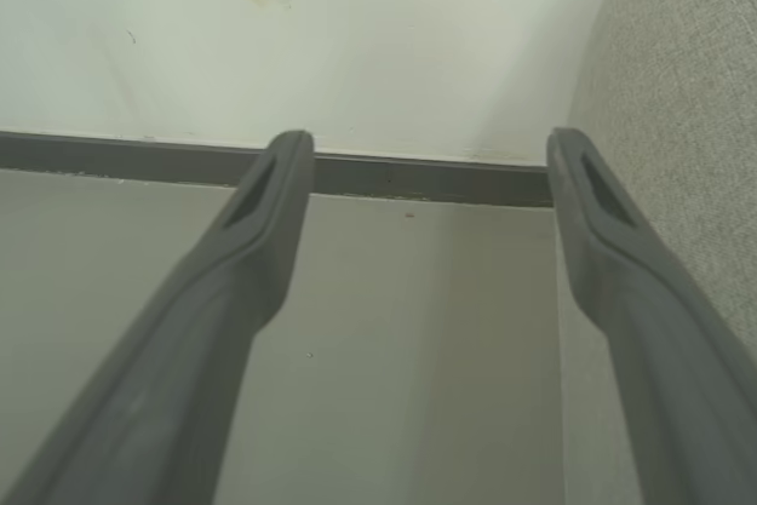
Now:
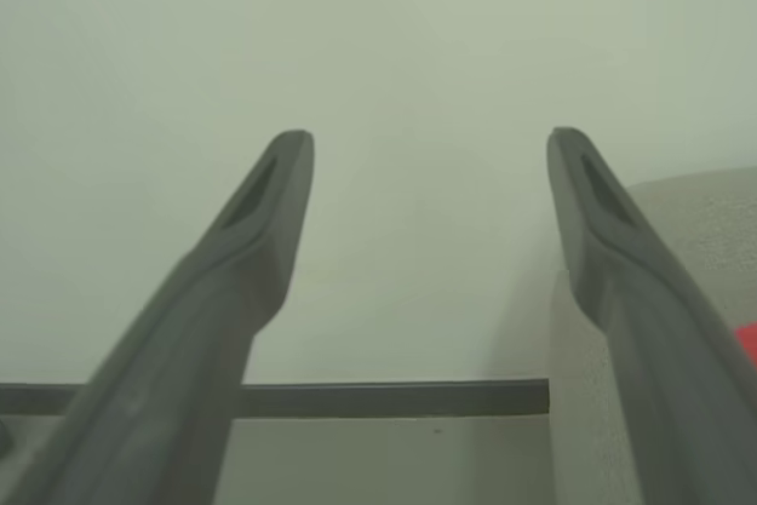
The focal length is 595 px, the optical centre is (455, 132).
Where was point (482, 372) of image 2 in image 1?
[470, 152]
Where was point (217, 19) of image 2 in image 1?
out of view
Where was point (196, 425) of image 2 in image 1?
on the gripper
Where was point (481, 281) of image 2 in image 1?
[482, 28]
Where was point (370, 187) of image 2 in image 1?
out of view
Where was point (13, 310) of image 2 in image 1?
out of view
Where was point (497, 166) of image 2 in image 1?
out of view
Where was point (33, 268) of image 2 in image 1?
out of view
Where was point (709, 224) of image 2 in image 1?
out of view
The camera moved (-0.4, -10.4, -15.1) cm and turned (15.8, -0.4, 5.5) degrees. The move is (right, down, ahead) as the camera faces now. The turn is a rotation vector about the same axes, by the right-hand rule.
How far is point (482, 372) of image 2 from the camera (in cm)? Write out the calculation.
Same point in image 1: (470, 152)
Lens distortion: small
Corrected for the turn = (470, 152) rotated by (-15.8, 0.4, -5.5) degrees = (485, 320)
Disparity in y = 320 − 372 = -52 px
Pixels from centre = 320 − 132 = 188 px
Depth = (focal length × move down − pixels from centre × move ahead) ÷ disparity = (595 × (-10.4) − 188 × (-15.1)) ÷ (-52) = (-6188 − (-2838.8)) ÷ (-52) = -3349.2 ÷ (-52) = 64.4 cm
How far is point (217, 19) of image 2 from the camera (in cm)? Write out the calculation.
Same point in image 1: out of view, so can't triangulate
Depth by eye ≈ 49.9 cm
